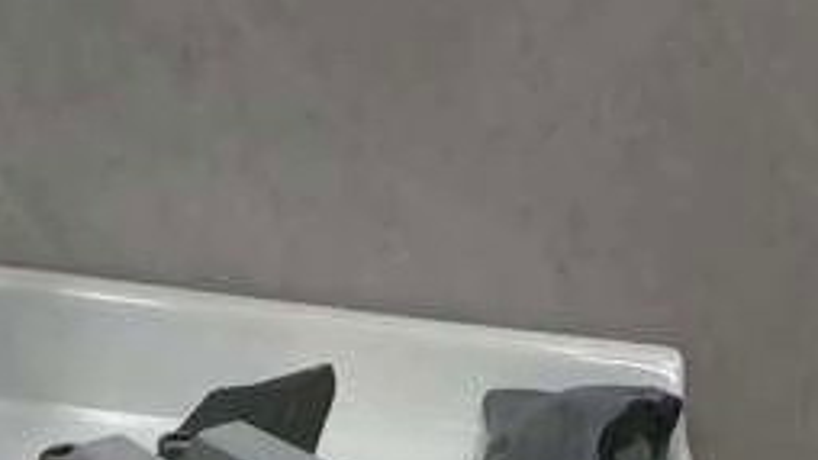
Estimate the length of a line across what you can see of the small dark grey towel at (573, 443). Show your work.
Real size: about 8.9 cm
Edges: (487, 443), (668, 443)
Apparent size = 668 - 487 = 181 px
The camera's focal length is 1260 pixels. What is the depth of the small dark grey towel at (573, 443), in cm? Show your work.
Depth = focal length * real size / apparent size = 1260 * 8.9 / 181 = 62.0 cm
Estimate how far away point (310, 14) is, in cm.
67.5
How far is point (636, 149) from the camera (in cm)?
69.9
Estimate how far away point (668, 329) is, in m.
0.720
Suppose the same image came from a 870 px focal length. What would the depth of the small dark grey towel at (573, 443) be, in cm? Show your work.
Depth = focal length * real size / apparent size = 870 * 8.9 / 181 = 42.8 cm
